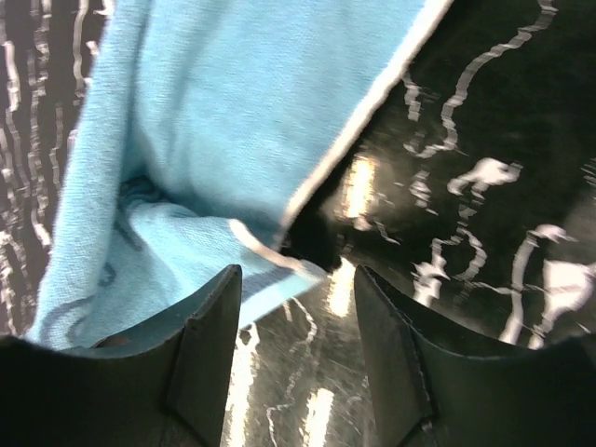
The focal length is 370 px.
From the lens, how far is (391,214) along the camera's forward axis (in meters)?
0.158

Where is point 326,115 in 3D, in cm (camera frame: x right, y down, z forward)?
(1.1, -4.8, 15.5)

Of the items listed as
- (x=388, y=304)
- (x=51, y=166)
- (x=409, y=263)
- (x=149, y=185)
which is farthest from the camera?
(x=51, y=166)

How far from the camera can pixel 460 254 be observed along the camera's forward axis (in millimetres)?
147

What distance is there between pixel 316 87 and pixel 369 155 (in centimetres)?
3.7

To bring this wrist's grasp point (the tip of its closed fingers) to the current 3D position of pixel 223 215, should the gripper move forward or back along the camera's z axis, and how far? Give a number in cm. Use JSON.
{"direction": "forward", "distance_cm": 4.6}

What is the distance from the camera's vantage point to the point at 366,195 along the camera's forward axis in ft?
0.531

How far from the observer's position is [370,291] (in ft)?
0.386

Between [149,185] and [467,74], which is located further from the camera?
[149,185]

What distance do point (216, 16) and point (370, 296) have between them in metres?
0.140

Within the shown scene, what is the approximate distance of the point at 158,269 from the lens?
215 mm

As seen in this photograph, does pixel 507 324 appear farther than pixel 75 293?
No

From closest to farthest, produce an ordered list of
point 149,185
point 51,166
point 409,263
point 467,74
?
point 467,74
point 409,263
point 149,185
point 51,166

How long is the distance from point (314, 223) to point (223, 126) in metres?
0.065

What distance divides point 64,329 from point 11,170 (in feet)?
0.710

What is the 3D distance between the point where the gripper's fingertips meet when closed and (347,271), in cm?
3.4

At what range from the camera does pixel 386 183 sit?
0.156 m

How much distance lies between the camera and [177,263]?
0.192m

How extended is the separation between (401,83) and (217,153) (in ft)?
0.306

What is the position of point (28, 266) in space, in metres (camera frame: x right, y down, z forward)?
(-0.255, 0.037, 0.337)

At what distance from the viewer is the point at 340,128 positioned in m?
0.154

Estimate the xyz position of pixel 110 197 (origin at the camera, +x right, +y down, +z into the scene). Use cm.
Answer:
(-9.6, -1.5, 18.2)

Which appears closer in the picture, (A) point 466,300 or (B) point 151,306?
(A) point 466,300

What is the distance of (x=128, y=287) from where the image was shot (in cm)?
21.8

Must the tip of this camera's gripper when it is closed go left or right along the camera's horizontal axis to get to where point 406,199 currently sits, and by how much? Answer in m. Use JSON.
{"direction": "right", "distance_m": 0.046}

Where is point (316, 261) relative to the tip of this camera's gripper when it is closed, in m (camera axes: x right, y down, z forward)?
(0.009, -0.003, 0.032)

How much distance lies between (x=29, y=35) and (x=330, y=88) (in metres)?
0.257
